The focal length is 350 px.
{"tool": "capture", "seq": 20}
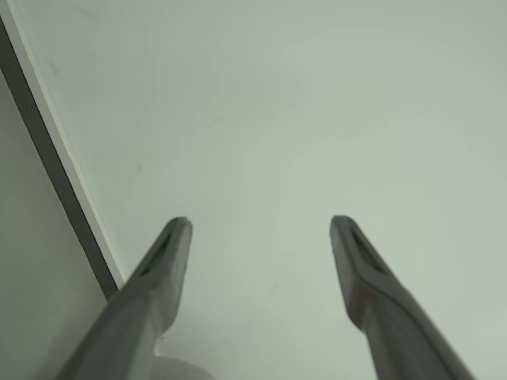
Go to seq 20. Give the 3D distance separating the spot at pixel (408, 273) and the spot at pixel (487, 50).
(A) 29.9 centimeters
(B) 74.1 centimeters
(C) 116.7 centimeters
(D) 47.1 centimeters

(D)

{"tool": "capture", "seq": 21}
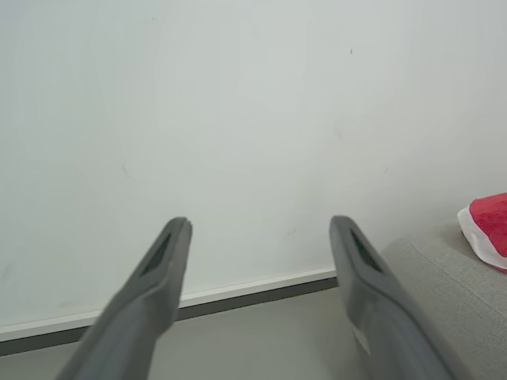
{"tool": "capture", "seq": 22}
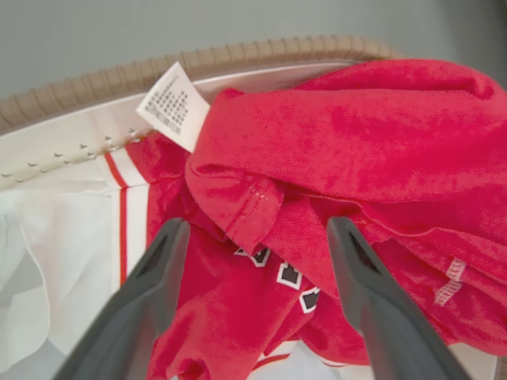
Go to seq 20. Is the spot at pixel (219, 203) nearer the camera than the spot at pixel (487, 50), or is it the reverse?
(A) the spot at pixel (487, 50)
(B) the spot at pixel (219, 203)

(A)

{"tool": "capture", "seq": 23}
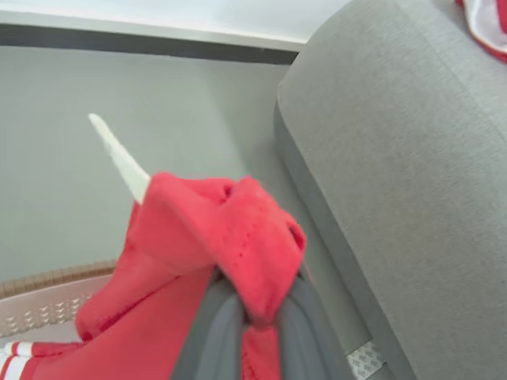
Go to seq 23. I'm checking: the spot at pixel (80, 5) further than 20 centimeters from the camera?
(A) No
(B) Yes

(B)

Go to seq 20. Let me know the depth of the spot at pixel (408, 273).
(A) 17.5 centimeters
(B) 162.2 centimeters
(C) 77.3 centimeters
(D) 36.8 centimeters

(C)

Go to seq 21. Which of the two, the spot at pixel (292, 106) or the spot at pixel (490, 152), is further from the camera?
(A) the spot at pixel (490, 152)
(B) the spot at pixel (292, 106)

(A)

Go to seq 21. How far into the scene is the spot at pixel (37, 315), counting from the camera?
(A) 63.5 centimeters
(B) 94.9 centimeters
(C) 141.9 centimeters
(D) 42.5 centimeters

(A)

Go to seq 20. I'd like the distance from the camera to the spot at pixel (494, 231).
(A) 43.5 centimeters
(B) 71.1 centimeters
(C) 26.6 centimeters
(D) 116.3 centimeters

(B)

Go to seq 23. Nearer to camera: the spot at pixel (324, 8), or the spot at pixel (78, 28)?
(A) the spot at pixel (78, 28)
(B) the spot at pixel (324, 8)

(A)

